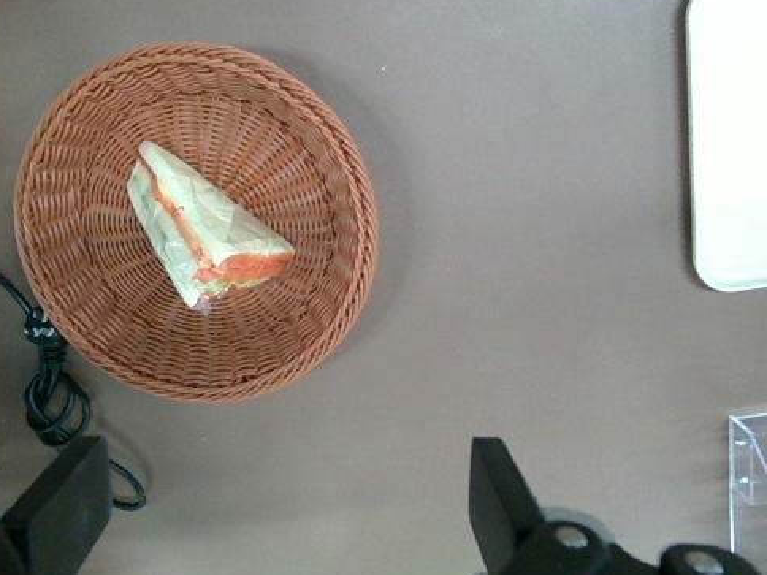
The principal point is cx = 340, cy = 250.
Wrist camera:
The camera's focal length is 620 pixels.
xyz of the sandwich relative to the camera, in cm, axes x forward, y right, z down.
[43.8, -9.4, -1.7]

